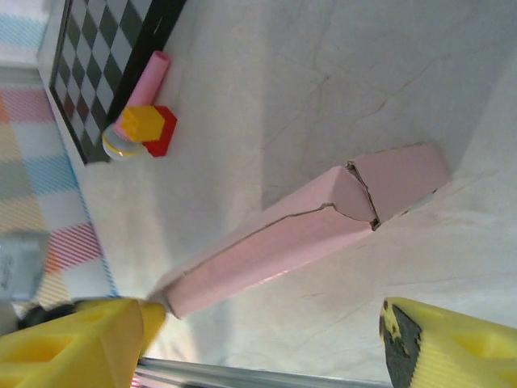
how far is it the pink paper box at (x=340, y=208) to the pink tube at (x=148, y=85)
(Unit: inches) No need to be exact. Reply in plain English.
roughly 14 inches
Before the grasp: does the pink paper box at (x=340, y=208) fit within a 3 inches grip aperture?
Yep
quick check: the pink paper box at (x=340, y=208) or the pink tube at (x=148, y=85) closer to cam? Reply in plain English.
The pink paper box is closest.
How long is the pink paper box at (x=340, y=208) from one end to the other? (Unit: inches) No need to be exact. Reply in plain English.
I'd guess 9 inches.
